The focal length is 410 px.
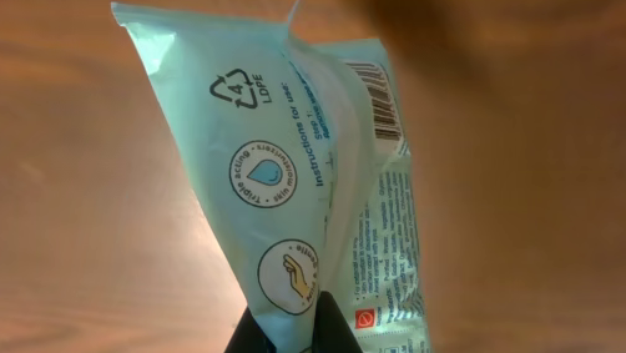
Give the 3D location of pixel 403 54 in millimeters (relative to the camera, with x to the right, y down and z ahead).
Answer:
(43, -58, 198)

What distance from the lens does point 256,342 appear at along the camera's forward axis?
0.227 feet

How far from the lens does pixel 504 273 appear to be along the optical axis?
24.7cm

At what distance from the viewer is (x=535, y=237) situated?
236mm

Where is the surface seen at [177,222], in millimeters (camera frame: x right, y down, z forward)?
(-83, 28, 241)

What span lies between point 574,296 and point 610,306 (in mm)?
23

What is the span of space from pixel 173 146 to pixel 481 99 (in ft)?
0.532

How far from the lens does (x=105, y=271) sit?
258mm

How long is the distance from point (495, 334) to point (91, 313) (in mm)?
274

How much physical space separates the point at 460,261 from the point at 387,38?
136 millimetres

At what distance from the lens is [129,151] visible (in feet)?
0.731

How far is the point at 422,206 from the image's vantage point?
230mm

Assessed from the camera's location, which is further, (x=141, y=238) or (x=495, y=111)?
(x=141, y=238)

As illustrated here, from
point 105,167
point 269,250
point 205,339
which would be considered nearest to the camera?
point 269,250

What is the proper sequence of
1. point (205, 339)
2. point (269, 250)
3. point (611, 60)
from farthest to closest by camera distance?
point (205, 339), point (611, 60), point (269, 250)

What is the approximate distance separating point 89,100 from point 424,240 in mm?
203

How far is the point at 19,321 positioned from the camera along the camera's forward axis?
280 millimetres

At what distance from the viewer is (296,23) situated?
0.193 m

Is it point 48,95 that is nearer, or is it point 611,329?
point 48,95

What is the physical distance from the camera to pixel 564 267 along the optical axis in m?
0.243

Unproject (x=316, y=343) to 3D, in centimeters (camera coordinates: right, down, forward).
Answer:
(0.0, 3.0, 7.2)

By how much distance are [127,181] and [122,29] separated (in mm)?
85

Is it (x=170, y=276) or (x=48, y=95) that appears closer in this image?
(x=48, y=95)
